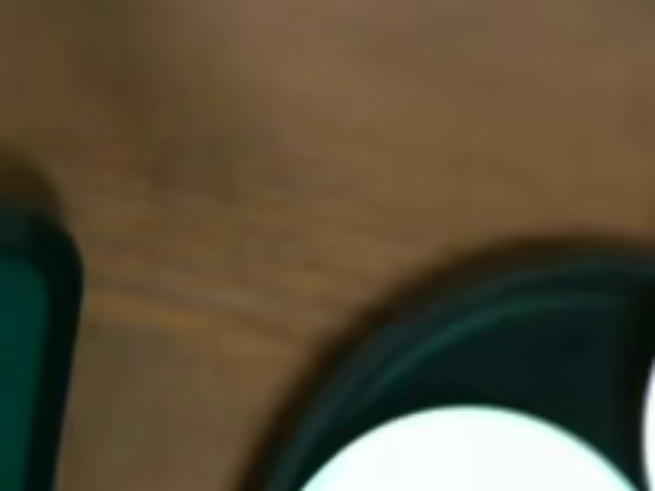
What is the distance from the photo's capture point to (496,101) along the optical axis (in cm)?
48.8

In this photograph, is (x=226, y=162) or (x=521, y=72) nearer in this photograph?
(x=226, y=162)

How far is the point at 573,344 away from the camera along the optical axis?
1.499 feet

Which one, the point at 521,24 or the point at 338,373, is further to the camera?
the point at 521,24

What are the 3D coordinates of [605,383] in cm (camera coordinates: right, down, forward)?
(12.1, 6.1, 45.8)

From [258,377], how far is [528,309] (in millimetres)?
124

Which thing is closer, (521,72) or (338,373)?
(338,373)

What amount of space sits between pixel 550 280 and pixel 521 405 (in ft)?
0.186

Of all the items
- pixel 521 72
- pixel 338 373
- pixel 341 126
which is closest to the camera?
pixel 338 373

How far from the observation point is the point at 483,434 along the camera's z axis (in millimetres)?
413

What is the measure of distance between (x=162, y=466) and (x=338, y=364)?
0.083m

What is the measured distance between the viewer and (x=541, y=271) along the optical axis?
0.452m

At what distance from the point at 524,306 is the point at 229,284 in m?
0.130

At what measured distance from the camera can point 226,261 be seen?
1.379ft

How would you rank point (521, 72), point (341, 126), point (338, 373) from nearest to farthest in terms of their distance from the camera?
point (338, 373) < point (341, 126) < point (521, 72)

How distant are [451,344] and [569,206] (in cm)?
9.6

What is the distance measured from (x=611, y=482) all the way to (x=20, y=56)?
0.294m

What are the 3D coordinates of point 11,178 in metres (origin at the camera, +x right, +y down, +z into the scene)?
(-0.122, -0.026, 0.402)

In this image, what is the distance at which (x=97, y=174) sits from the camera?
1.357 feet

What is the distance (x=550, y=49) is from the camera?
0.507 m

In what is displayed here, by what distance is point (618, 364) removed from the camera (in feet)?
1.516

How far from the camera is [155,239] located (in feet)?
1.356

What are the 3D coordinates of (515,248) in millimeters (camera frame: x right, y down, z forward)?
(83, 2, 467)
